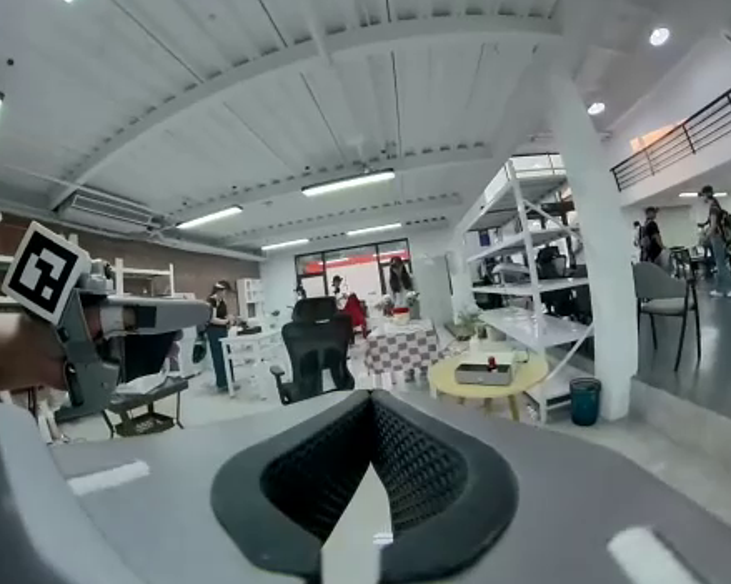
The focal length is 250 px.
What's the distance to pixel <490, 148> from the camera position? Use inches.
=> Roughly 108.1 in.
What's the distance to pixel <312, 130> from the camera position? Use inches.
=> Roughly 87.8 in.
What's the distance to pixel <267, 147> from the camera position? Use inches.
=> Roughly 93.5 in.
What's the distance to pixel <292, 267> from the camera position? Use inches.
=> Roughly 194.4 in.
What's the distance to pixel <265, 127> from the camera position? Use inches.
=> Roughly 80.9 in.
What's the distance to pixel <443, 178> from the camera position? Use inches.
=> Roughly 151.6 in.
